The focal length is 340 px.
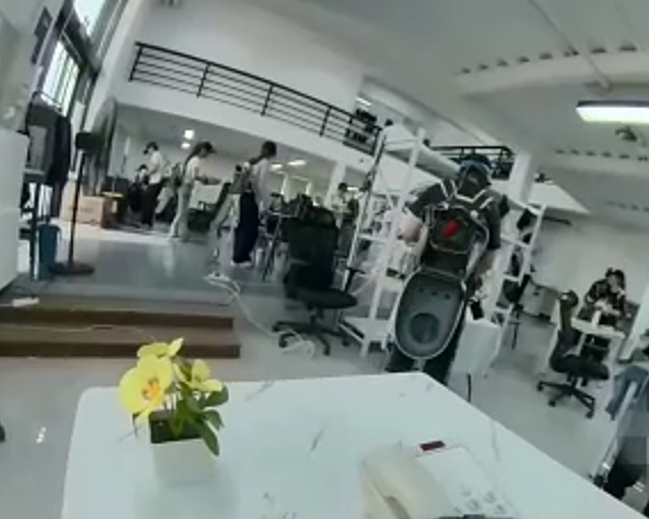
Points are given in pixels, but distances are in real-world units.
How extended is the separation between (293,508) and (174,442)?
0.485 ft

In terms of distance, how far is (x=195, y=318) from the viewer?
2733 mm

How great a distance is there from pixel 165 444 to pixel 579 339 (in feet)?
12.225

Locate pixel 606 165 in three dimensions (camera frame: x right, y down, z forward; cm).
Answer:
(339.1, -146.3, 351.7)

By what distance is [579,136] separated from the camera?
11.231 feet

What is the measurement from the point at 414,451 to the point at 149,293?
306.0 centimetres

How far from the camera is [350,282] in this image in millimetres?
3402

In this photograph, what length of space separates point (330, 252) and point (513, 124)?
2862 millimetres

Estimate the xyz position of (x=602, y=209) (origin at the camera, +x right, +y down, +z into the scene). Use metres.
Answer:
(4.144, -1.073, 4.334)

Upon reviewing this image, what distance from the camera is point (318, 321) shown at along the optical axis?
332.4cm

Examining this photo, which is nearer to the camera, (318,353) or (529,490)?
(529,490)

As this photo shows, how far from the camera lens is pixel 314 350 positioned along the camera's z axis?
287.3 cm

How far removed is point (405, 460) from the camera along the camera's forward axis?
327 millimetres

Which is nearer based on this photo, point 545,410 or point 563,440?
point 563,440

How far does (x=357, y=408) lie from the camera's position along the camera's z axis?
0.597 m

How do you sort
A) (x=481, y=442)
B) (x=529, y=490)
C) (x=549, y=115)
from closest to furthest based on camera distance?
(x=529, y=490) → (x=481, y=442) → (x=549, y=115)

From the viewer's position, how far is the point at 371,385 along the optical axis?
27.67 inches

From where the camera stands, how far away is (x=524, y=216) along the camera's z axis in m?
3.630

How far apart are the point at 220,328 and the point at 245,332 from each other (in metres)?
0.304

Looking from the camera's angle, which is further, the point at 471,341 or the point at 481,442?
the point at 471,341

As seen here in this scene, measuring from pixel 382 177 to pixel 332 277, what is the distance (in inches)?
43.16

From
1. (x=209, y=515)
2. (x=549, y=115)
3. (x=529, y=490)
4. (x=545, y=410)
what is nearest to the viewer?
(x=209, y=515)

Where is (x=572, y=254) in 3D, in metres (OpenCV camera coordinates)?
(3.802, -0.281, 4.575)
